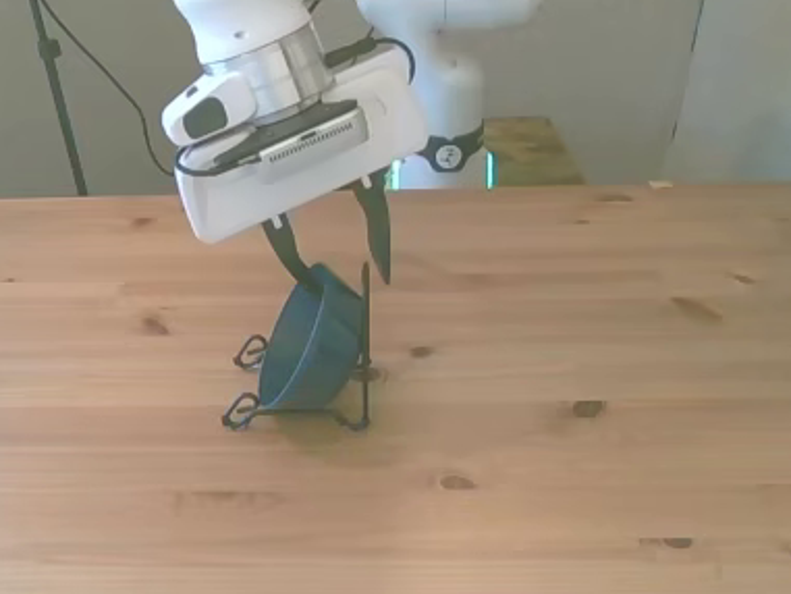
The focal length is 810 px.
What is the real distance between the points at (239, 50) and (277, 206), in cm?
12.6
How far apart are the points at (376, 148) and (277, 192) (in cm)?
8.5
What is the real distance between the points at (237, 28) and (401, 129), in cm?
15.3
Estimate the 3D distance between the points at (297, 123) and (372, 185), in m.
0.088
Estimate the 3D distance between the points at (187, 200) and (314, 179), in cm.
9.8
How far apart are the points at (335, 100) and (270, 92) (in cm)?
6.1
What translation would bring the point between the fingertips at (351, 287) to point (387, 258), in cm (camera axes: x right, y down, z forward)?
2.9, -2.5, -1.3
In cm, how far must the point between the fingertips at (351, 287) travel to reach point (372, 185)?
9.2
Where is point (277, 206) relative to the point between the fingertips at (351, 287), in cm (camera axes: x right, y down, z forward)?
-6.0, -6.5, -5.9
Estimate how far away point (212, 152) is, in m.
0.593
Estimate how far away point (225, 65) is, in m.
0.568
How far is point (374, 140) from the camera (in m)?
0.629
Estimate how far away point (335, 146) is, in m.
0.623
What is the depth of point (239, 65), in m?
0.564
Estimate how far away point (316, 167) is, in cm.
62.5
